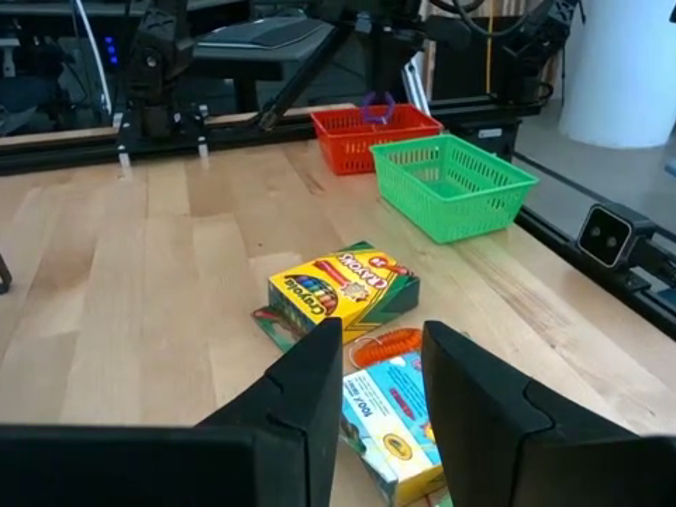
lens-to-pixel <96, 264> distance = 43.2 centimetres
true distance pixel <34, 340> to pixel <116, 290> = 7.3 centimetres
depth reading for pixel <44, 193> = 56.0 centimetres
more distant of pixel <326, 406> / pixel <116, 290> = Pixel <116, 290>
